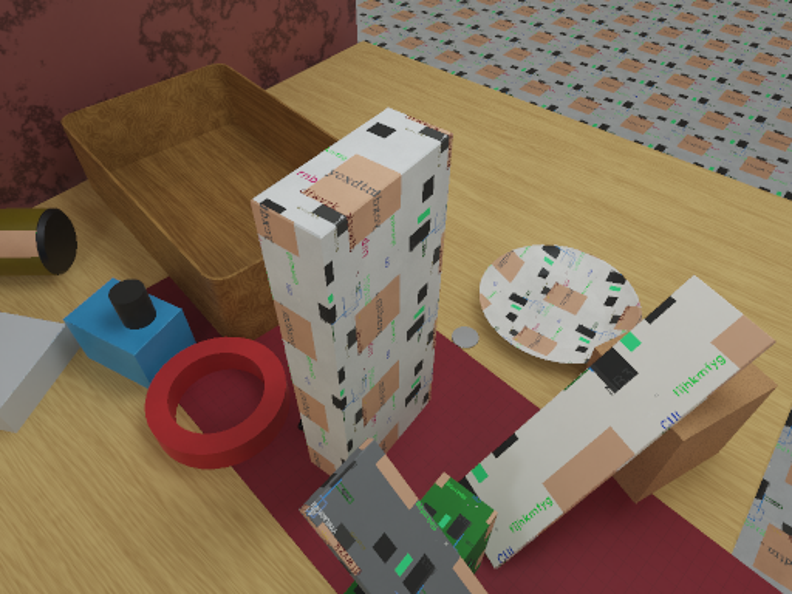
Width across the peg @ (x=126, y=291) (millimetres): 27
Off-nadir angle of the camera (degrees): 42
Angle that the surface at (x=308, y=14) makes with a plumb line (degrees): 0
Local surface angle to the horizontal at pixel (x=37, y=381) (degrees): 90
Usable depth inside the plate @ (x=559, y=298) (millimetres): 15
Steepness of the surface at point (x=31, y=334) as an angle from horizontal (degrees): 0
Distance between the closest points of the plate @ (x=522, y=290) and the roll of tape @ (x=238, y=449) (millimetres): 185
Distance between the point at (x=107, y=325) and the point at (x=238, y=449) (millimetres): 153
